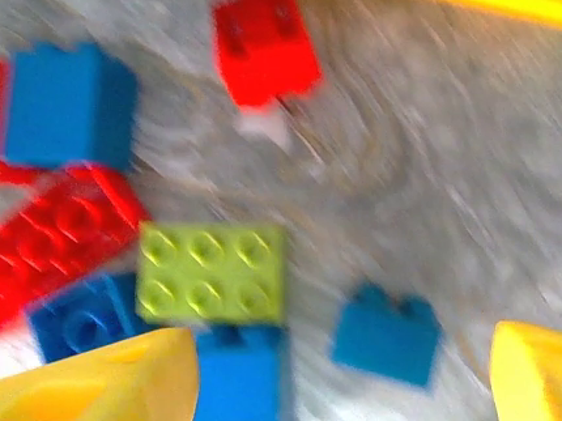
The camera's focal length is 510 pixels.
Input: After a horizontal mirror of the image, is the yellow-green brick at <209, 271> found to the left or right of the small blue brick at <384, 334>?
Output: right
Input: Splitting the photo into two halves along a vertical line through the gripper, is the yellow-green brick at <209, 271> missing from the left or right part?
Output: right
